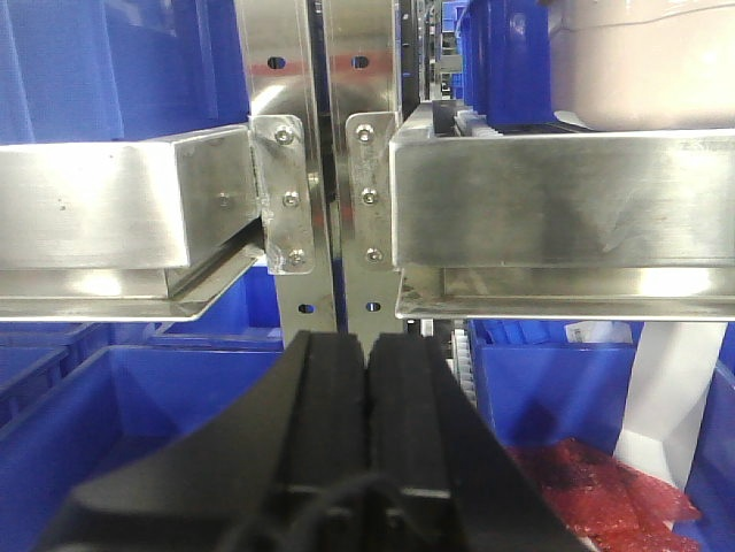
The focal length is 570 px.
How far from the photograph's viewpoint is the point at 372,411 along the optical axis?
8.9 centimetres

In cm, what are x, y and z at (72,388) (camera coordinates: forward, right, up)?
(89.1, -43.9, -21.5)

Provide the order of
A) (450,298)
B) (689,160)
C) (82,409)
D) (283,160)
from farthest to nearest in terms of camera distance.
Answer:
(82,409) > (283,160) > (450,298) > (689,160)

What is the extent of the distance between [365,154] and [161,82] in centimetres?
21.5

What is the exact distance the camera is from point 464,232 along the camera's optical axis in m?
0.285

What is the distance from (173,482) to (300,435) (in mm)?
22

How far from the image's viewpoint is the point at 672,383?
88.4 centimetres

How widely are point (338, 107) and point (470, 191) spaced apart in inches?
6.15

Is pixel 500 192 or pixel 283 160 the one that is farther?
pixel 283 160

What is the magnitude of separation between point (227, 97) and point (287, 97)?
0.779ft

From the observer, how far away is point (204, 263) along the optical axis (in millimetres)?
389

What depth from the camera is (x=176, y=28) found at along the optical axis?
0.525m

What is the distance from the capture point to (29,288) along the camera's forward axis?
348 mm

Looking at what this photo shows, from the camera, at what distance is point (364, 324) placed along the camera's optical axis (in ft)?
1.502

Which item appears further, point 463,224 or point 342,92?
point 342,92

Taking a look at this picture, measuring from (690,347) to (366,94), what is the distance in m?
0.708

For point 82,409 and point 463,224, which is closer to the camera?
point 463,224

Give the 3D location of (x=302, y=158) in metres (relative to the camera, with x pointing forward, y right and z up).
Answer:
(0.415, -0.039, 0.067)

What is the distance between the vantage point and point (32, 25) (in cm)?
38.1

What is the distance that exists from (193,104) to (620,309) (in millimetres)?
433

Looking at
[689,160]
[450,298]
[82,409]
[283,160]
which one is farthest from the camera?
[82,409]

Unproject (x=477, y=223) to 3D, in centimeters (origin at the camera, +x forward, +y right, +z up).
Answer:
(28.3, 6.0, 1.3)

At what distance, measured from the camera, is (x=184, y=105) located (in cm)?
54.4
